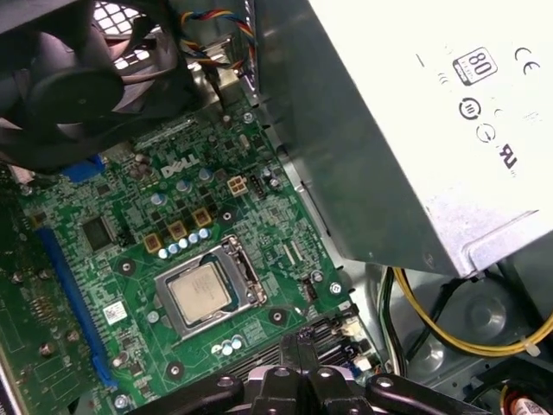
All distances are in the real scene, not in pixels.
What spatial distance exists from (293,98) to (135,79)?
0.076 meters

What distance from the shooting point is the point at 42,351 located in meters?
0.173

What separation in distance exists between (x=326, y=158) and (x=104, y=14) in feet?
0.387

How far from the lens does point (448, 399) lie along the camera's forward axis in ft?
0.285

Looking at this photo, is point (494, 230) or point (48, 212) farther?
point (48, 212)

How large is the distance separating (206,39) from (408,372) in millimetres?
253

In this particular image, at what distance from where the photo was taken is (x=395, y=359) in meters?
0.221

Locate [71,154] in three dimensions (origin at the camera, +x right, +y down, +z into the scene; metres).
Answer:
(-0.106, -0.030, 0.177)

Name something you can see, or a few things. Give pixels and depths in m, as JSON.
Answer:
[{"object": "motherboard", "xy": [173, 250], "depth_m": 0.222}]

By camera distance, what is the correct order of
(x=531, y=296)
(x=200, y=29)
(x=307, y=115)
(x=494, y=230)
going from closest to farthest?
(x=494, y=230)
(x=307, y=115)
(x=200, y=29)
(x=531, y=296)

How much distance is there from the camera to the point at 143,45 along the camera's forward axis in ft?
0.545

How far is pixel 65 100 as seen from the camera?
0.136 meters

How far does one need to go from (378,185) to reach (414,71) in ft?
0.122

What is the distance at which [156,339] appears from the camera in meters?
0.224

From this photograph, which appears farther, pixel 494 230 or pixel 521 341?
pixel 521 341

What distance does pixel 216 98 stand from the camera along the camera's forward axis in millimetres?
212

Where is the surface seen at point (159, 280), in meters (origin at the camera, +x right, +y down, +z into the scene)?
(-0.076, 0.045, 0.224)

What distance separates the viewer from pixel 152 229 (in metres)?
0.232
